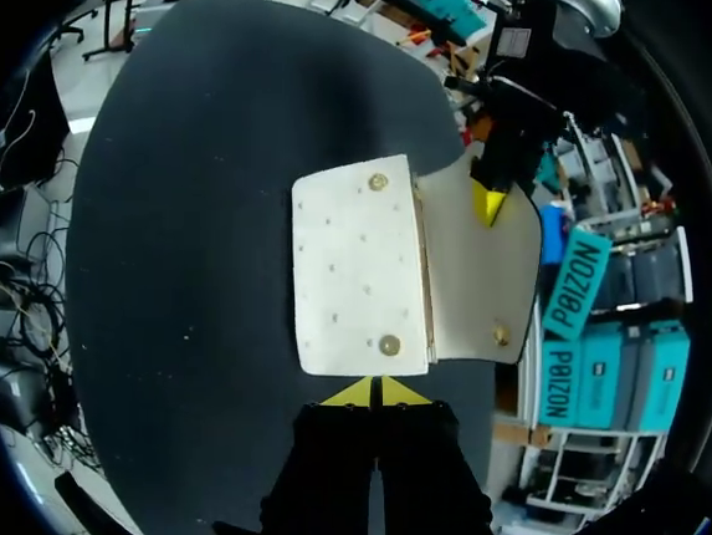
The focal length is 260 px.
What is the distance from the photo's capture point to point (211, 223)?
0.243m

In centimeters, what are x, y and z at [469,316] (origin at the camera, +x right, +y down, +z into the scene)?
(10.1, 4.4, 21.7)

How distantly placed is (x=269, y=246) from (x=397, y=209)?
14.2cm

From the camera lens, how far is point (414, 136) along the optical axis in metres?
0.448

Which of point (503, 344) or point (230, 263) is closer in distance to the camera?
point (503, 344)

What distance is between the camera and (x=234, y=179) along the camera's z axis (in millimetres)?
261

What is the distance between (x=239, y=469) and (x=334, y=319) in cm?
20.9

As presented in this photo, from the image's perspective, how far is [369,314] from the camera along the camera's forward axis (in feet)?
0.743

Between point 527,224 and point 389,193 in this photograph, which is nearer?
point 527,224

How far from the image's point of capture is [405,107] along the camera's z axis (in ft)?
1.483

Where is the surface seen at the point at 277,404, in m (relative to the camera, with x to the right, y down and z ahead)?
(-0.088, 0.147, 0.249)

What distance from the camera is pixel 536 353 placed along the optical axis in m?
0.705

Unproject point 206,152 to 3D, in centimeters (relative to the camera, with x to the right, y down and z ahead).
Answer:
(-17.1, -13.1, 24.4)

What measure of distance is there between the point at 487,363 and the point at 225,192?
21.82 inches

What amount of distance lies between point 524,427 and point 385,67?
48.05 inches

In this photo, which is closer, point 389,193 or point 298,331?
point 389,193

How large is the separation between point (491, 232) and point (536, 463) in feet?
11.831

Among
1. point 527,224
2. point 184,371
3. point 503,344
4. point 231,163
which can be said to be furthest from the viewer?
point 231,163

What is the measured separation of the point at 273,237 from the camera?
0.280 meters

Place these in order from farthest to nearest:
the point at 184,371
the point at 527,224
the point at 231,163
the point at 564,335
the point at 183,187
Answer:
the point at 564,335, the point at 231,163, the point at 183,187, the point at 184,371, the point at 527,224

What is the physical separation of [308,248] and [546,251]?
78.3 cm

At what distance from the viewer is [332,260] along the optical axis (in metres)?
0.247

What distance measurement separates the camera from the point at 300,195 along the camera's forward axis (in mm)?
271
